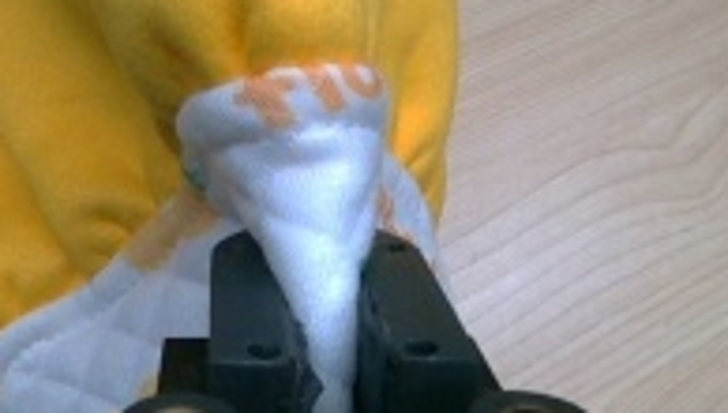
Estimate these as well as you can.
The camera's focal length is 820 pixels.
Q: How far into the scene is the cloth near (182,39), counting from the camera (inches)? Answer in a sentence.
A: The camera sees the cloth near (182,39) at a depth of 3.7 inches.
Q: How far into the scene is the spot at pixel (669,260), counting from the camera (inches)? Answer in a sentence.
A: The camera sees the spot at pixel (669,260) at a depth of 13.7 inches.
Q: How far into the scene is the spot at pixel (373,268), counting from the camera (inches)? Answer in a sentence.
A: The camera sees the spot at pixel (373,268) at a depth of 3.8 inches.
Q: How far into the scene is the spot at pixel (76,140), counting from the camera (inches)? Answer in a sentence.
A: The camera sees the spot at pixel (76,140) at a depth of 5.9 inches.
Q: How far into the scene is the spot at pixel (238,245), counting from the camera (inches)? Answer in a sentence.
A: The camera sees the spot at pixel (238,245) at a depth of 4.1 inches.
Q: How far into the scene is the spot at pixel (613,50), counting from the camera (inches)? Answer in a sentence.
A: The camera sees the spot at pixel (613,50) at a depth of 15.5 inches.
